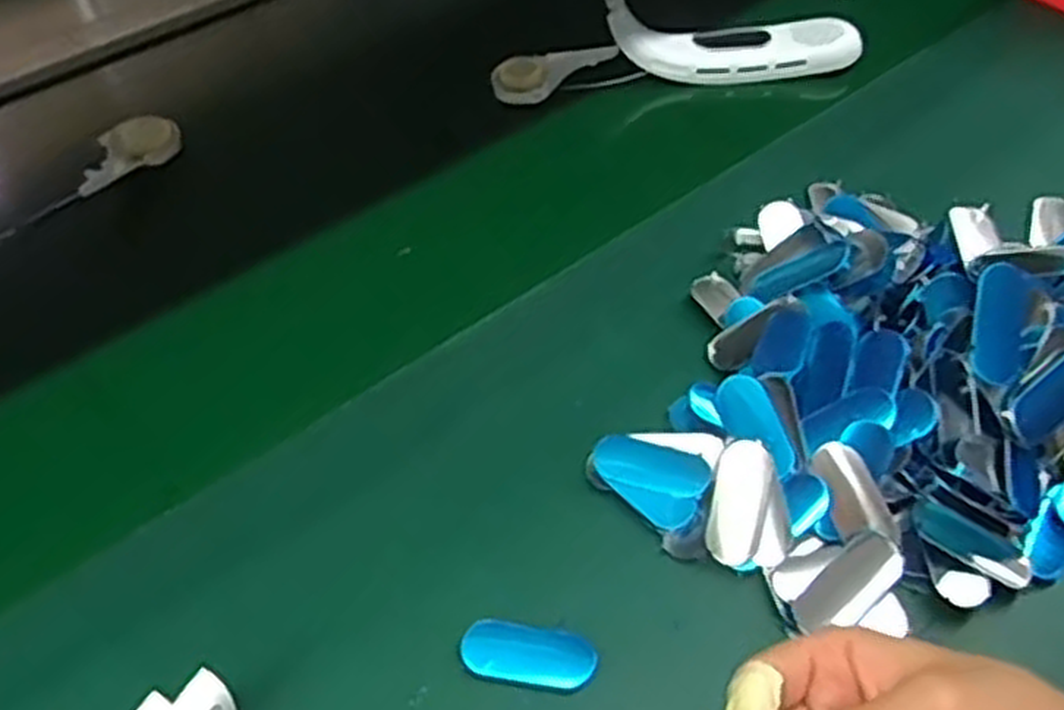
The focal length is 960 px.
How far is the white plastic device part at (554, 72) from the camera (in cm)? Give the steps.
Opposite edges: (492, 70), (617, 57)
True size ~ 9.3 cm
Size in pixels = sqrt((617 - 492)**2 + (70 - 57)**2) = 126 px
Distance = focal length * true size / size in pixels = 960 * 9.3 / 126 = 70.9 cm
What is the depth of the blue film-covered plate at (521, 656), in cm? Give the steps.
Opposite edges: (459, 645), (598, 666)
True size ~ 6.3 cm
Size in pixels = sqrt((598 - 459)**2 + (666 - 645)**2) = 141 px
Distance = focal length * true size / size in pixels = 960 * 6.3 / 141 = 42.9 cm
